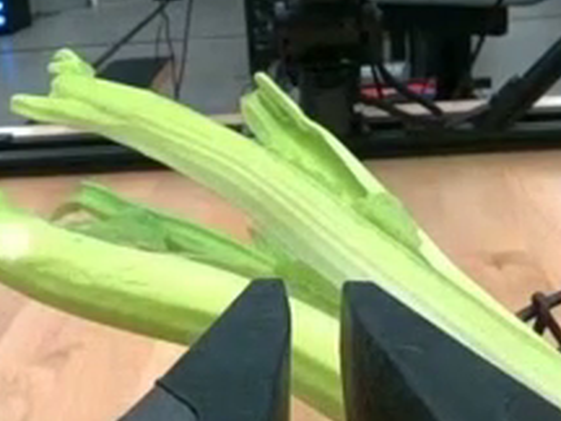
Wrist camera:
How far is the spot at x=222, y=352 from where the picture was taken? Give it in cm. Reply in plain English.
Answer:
From the lens, the spot at x=222, y=352 is about 8.4 cm away.
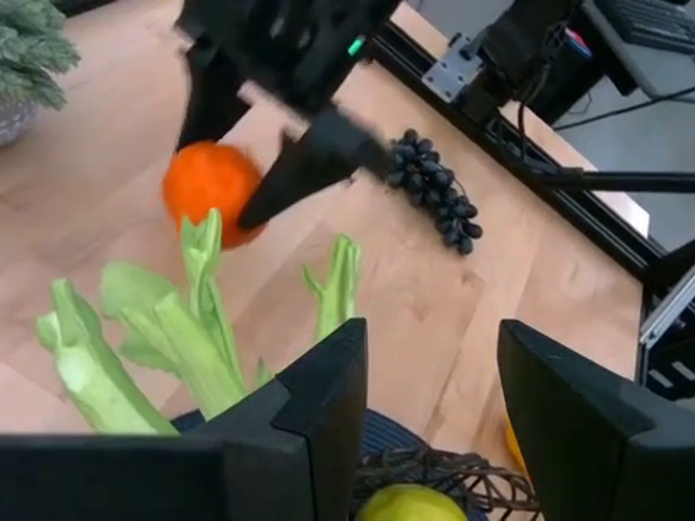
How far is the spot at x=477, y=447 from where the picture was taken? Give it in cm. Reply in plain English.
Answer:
From the lens, the spot at x=477, y=447 is about 41.6 cm away.
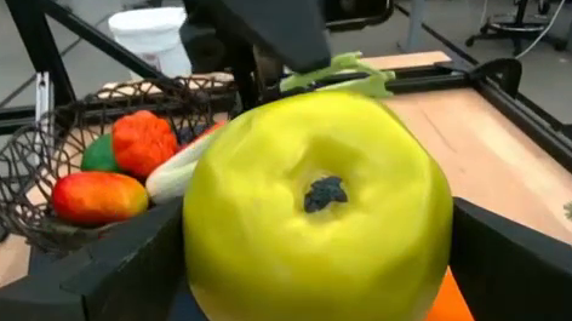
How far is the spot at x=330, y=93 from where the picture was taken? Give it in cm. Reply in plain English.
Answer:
From the lens, the spot at x=330, y=93 is about 10.0 cm away.
